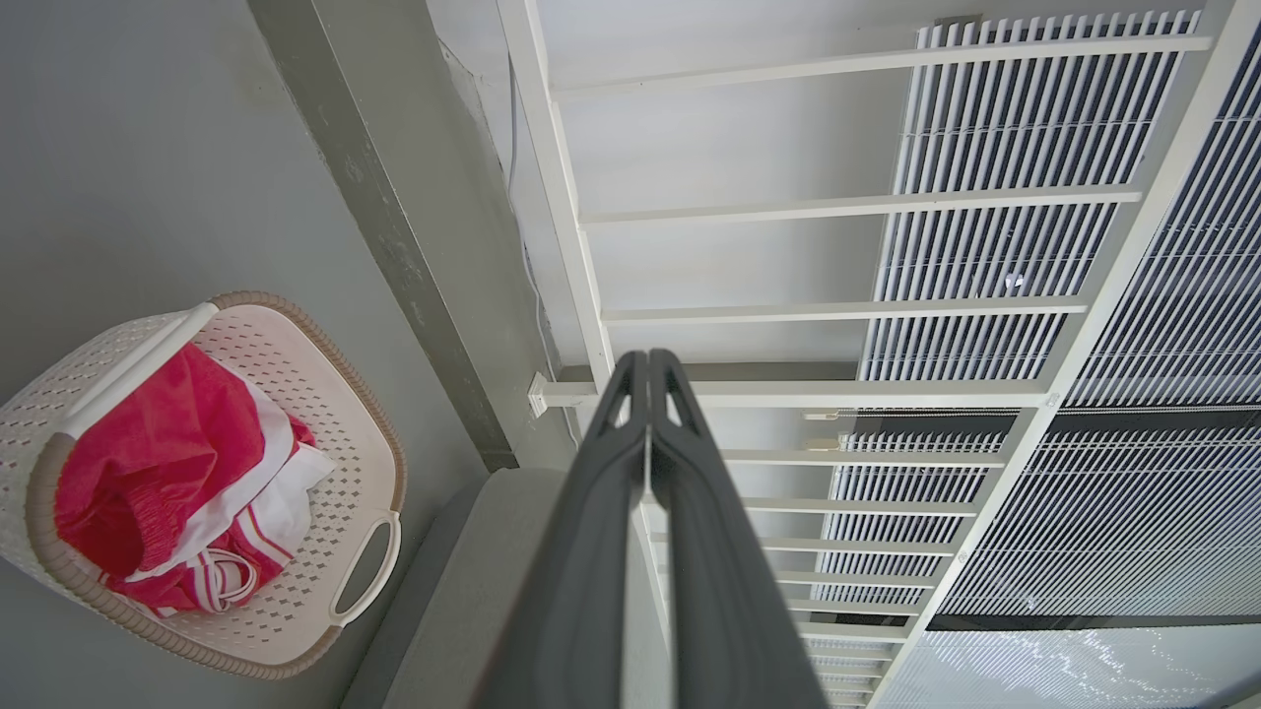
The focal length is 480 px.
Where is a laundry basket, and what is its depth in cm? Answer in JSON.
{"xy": [260, 641], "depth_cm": 38.8}
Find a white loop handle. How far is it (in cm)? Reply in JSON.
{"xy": [361, 604], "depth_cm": 43.1}
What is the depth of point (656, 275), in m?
1.112
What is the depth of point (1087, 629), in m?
1.399
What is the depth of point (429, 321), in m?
0.745
